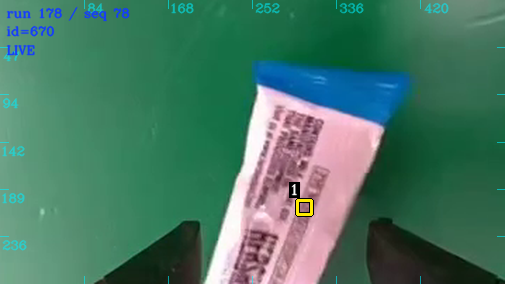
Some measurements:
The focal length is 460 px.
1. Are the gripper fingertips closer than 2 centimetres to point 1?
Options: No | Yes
Yes
